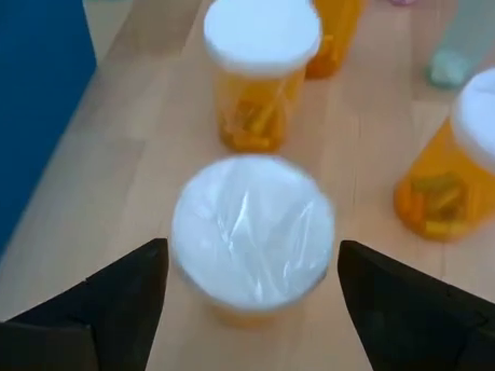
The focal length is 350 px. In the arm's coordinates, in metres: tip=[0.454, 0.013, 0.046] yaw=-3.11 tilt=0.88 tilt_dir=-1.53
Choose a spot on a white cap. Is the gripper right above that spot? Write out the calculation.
White cap: at (253, 216)
Spot straight below the gripper: (254, 259)
Offset right in the picture ≈ -0.001 m
Offset up in the picture ≈ 0.008 m
Picture right, in the arm's axes = (cos(yaw), sin(yaw)) = (cos(-3.11), sin(-3.11)) = (-1.000, -0.032)
Picture up, in the arm's axes = (-sin(yaw), cos(yaw)) = (0.032, -1.000)
Move = offset right * picture right + offset up * picture up = -0.001 * (-1.000, -0.032) + 0.008 * (0.032, -1.000) = (0.001, -0.008) m
Target = tip + move = (0.454, 0.013) + (0.001, -0.008) = (0.455, 0.005) m
Distance to move = sqrt(0.001^2 + (-0.008)^2) = 0.008 m
Lined up (within 0.02 m)? 0.008 < 0.02, so yes
